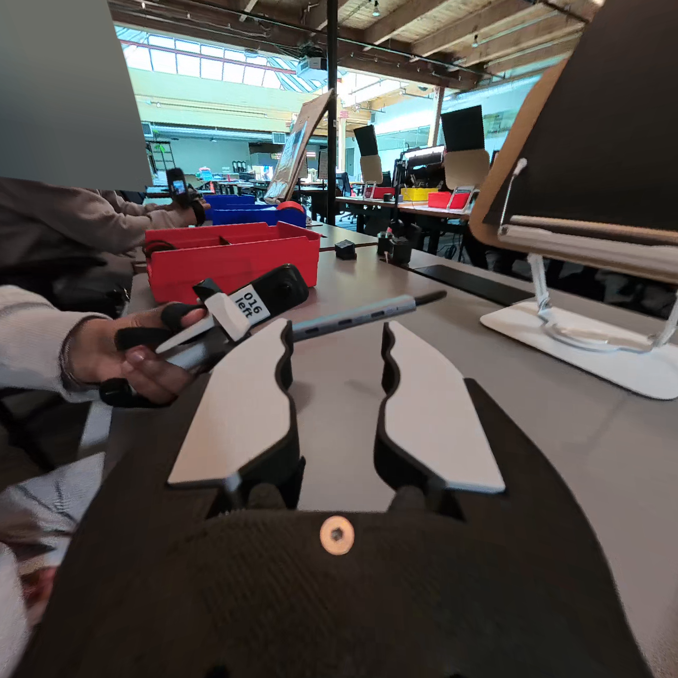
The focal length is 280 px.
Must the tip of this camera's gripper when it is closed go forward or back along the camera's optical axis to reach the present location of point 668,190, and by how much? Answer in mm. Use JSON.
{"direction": "forward", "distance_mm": 117}

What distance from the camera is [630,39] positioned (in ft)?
1.006

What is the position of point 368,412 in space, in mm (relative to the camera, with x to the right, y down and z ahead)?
(28, 72, 276)

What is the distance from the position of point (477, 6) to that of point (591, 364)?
24.757ft

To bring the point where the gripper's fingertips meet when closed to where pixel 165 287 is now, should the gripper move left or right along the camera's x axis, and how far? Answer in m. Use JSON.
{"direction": "left", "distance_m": 0.262}

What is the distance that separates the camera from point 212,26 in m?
4.543

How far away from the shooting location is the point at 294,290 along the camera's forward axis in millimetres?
306

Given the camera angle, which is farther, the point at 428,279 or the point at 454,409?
the point at 428,279

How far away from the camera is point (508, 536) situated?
0.055 metres

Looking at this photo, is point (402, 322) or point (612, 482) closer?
point (612, 482)

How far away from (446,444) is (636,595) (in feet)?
0.648

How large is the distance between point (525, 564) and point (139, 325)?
0.893 ft

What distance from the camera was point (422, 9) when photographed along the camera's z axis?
455.6cm

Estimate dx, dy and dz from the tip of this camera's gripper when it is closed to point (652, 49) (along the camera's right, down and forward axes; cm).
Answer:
(32.0, -28.8, 14.5)

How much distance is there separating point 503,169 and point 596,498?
397 mm

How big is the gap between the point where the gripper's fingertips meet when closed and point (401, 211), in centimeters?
249.0

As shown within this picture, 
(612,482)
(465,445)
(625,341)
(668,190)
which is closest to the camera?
(465,445)

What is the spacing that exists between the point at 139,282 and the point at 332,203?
136.4cm

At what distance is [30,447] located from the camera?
2.713 feet

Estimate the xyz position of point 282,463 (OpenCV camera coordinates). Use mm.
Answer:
(-14, 32, 72)

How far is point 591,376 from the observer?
330 mm

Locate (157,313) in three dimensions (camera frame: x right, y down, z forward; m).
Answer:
(-0.145, -0.020, 0.227)

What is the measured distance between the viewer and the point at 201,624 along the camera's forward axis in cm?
4.1

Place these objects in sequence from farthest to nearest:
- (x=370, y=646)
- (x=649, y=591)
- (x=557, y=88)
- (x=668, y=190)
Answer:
(x=557, y=88), (x=668, y=190), (x=649, y=591), (x=370, y=646)

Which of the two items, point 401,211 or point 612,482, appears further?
point 401,211

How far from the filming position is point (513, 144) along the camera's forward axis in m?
0.384

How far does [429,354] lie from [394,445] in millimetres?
44
